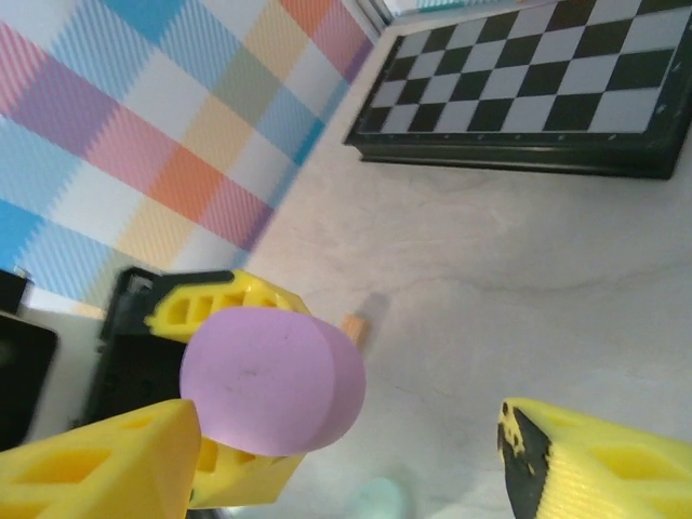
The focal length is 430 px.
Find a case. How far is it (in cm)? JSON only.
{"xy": [271, 378], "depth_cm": 11.6}
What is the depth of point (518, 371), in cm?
35.1
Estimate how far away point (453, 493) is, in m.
0.342
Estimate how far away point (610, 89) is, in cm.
35.9
